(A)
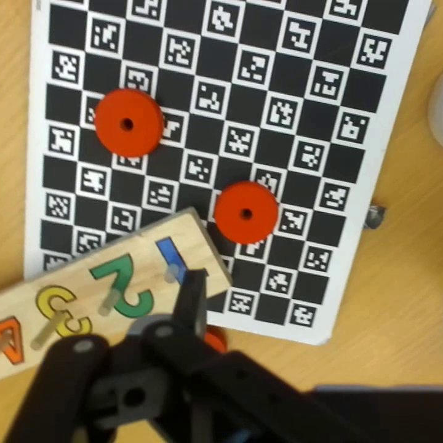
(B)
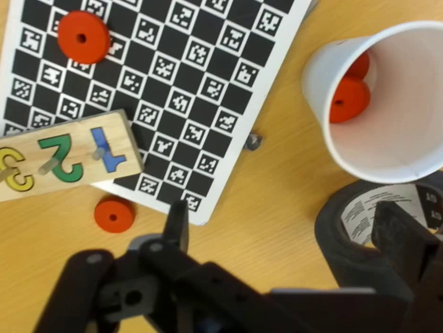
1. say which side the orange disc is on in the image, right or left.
Left.
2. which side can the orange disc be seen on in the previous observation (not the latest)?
Left.
